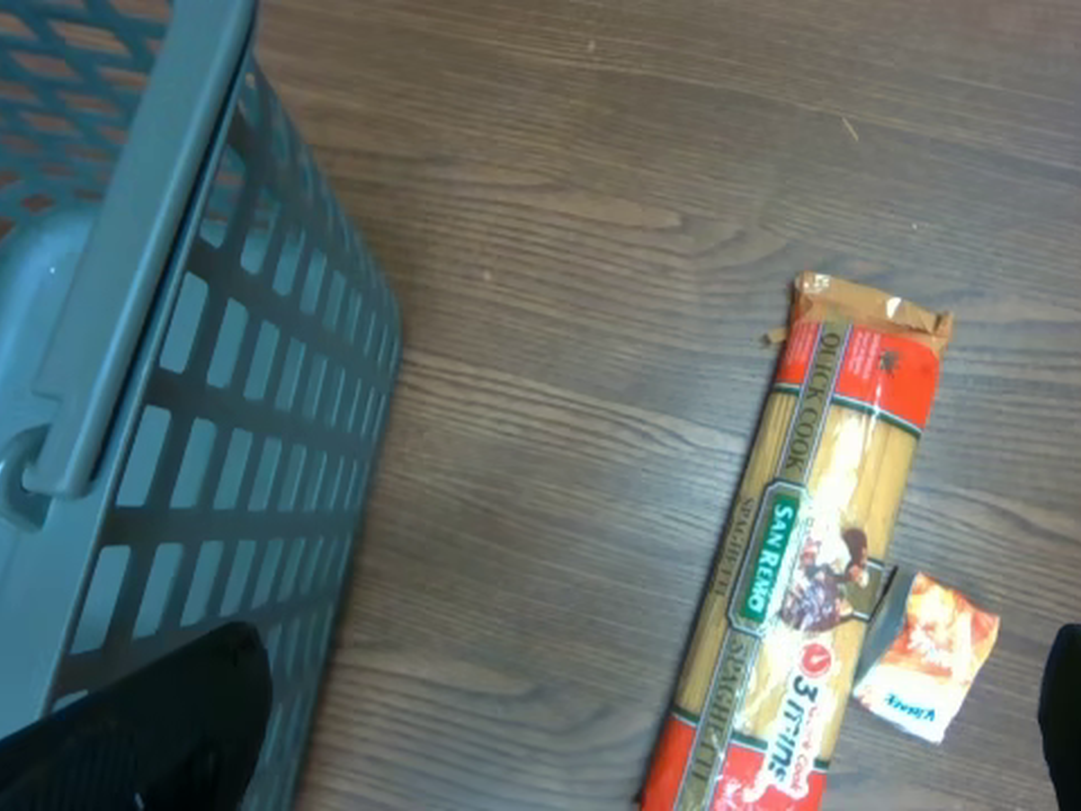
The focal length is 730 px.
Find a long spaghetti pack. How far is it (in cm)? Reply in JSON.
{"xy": [800, 575], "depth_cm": 37.2}
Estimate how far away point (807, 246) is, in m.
0.439
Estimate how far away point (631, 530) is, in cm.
41.1
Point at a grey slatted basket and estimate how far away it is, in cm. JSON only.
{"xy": [163, 323], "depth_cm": 16.2}
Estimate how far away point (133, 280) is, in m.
0.153
